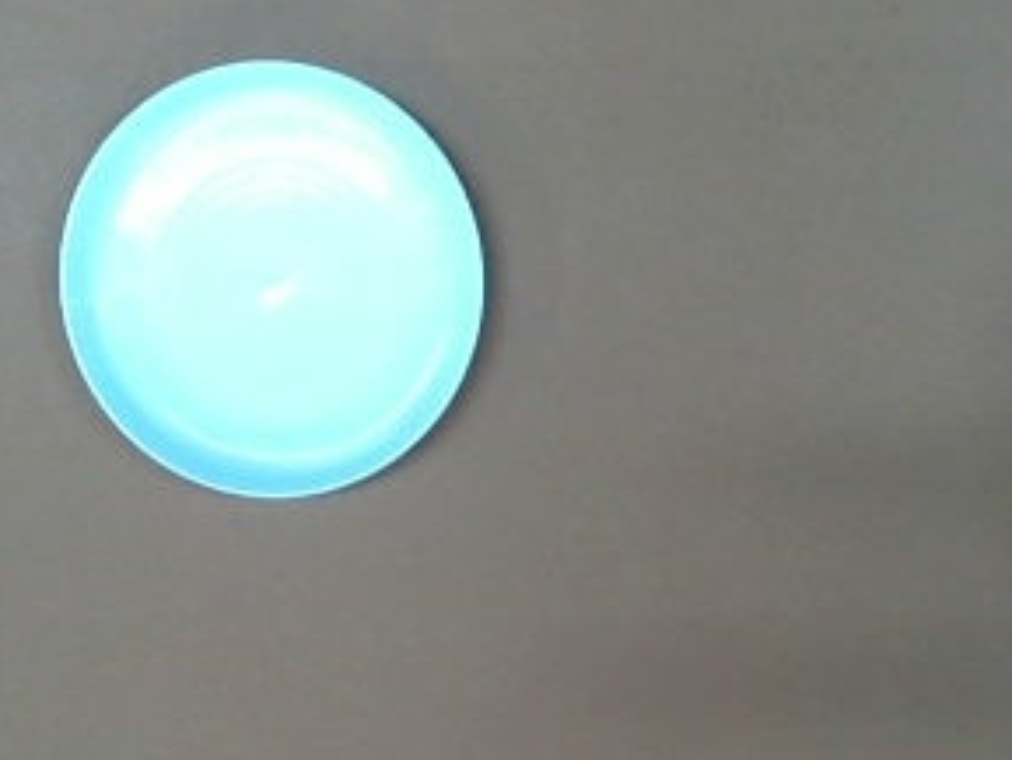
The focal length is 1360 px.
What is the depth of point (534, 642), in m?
0.63
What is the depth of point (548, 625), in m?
0.63
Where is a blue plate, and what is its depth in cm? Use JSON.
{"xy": [278, 278], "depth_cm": 59.8}
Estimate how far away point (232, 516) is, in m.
0.63
